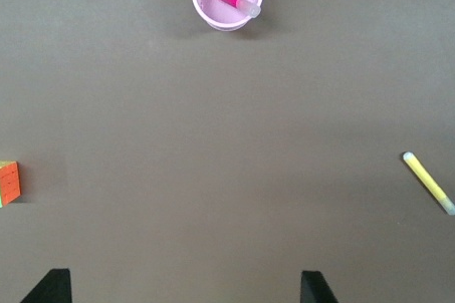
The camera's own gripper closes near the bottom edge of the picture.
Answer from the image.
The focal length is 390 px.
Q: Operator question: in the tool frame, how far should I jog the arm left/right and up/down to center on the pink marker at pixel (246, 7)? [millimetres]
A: Aligning the claw with the pink marker at pixel (246, 7) in the end effector's frame takes 54 millimetres to the right and 207 millimetres up.
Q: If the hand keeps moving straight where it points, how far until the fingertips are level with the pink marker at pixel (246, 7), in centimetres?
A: It's 33.5 centimetres.
